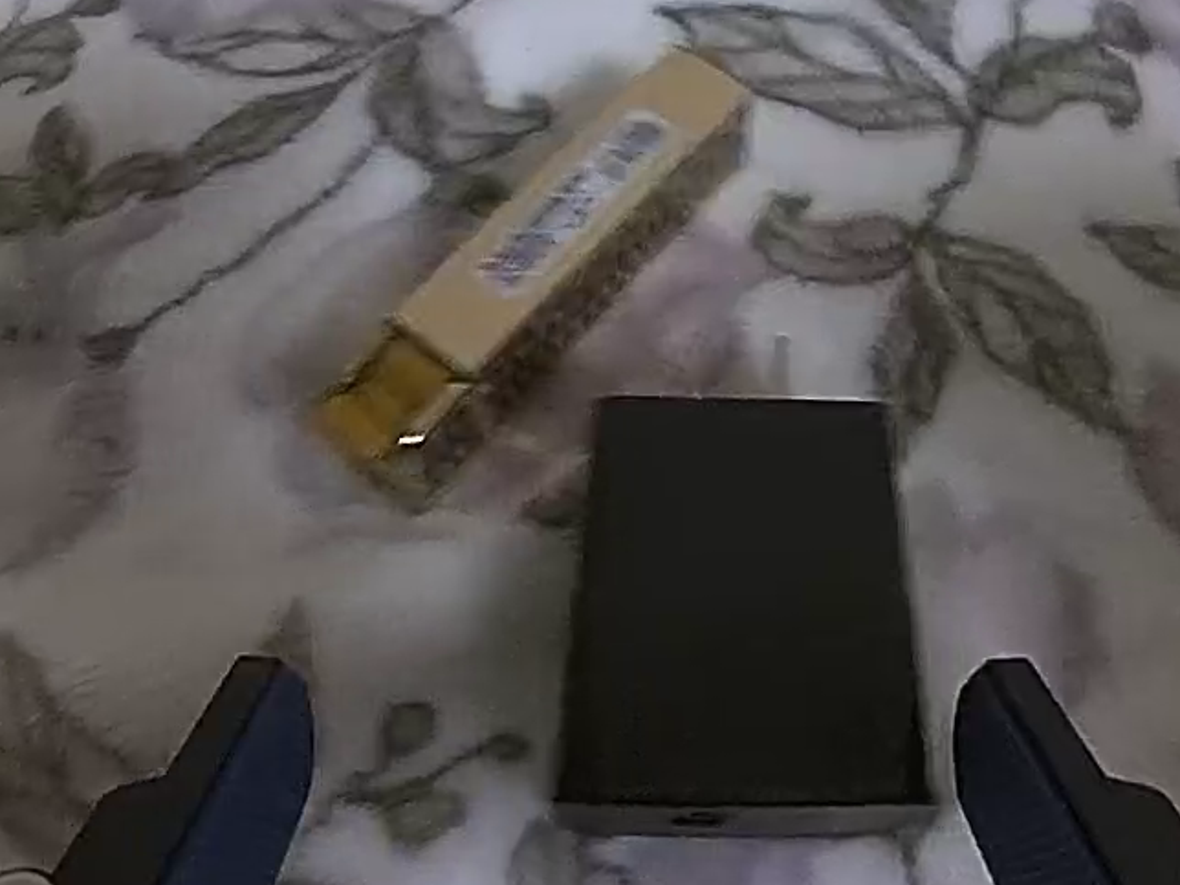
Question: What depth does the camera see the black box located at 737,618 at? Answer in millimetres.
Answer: 124 millimetres

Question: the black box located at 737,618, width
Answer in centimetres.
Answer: 3.9 centimetres

